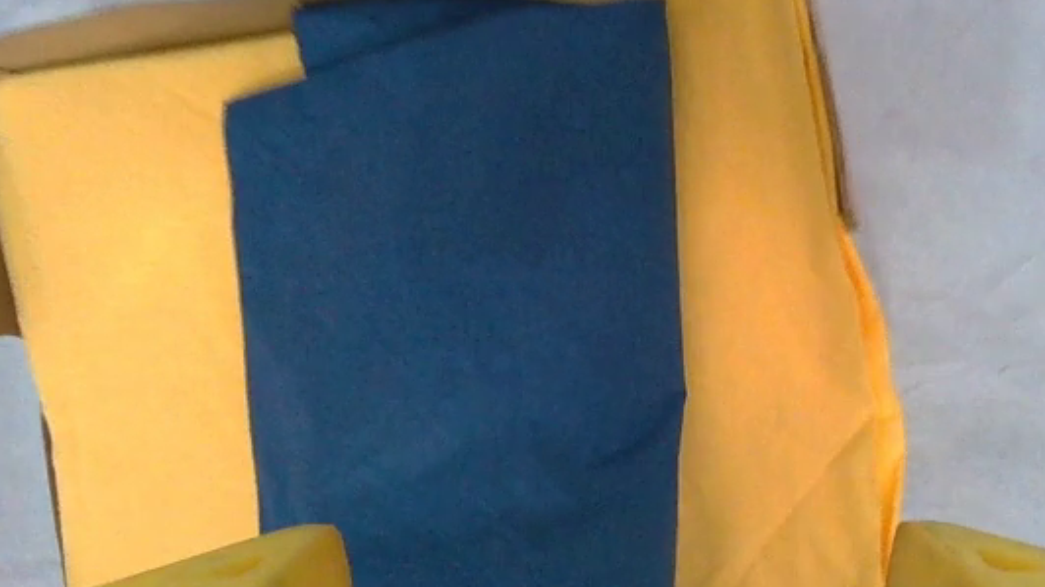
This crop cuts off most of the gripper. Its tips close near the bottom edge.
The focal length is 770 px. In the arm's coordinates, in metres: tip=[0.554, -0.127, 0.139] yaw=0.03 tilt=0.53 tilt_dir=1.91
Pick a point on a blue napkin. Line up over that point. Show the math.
Blue napkin: at (456, 226)
Spot straight below the gripper: (673, 453)
Offset right in the image ≈ -0.048 m
Offset up in the image ≈ 0.049 m
Image right, in the arm's axes = (cos(yaw), sin(yaw)) = (cos(0.03), sin(0.03)) = (1.000, 0.030)
Image up, in the arm's axes = (-sin(yaw), cos(yaw)) = (-0.030, 1.000)
Move = offset right × image right + offset up × image up = -0.048 × (1.000, 0.030) + 0.049 × (-0.030, 1.000) = (-0.049, 0.048) m
Target = tip + move = (0.554, -0.127) + (-0.049, 0.048) = (0.505, -0.079) m
Length of the move = √((-0.049)² + 0.048²) = 0.069 m
Already lined up (within 0.02 m)? 0.069 ≥ 0.02, so no
